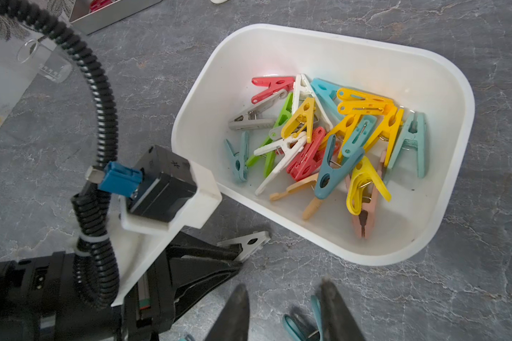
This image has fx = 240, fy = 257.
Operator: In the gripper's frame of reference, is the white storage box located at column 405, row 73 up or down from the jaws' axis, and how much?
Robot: Up by 56 mm
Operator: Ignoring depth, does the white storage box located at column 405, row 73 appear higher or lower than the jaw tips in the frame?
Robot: Higher
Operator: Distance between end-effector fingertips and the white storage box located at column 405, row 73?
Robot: Approximately 202 mm
